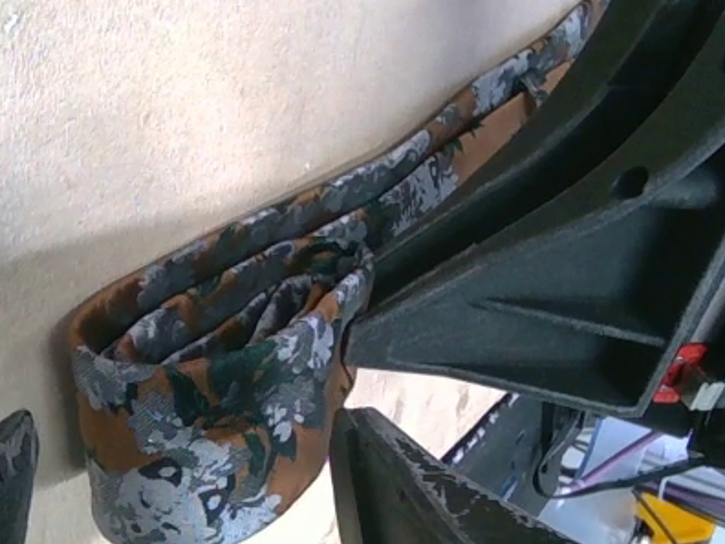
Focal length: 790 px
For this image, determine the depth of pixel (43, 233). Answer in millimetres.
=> 149 millimetres
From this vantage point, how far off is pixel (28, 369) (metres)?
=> 0.154 metres
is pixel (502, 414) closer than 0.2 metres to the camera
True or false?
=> false
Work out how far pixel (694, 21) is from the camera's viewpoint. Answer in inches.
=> 8.2 inches
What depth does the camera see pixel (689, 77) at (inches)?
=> 7.5 inches
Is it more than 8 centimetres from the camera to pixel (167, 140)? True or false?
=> true
